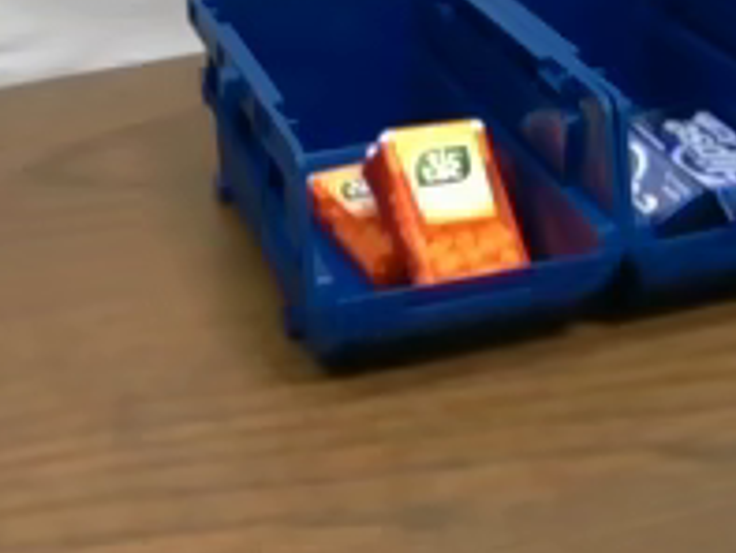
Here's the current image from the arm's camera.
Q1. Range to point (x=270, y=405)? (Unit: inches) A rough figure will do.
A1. Roughly 15 inches.

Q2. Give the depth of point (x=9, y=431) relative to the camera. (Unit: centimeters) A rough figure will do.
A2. Roughly 37 centimeters.

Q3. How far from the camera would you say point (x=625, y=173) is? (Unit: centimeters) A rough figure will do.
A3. Roughly 38 centimeters.

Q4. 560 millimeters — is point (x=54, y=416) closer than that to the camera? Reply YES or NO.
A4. YES.

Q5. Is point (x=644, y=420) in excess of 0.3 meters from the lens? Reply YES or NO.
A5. YES.

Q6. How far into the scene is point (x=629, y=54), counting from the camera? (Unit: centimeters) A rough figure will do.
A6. Roughly 54 centimeters.

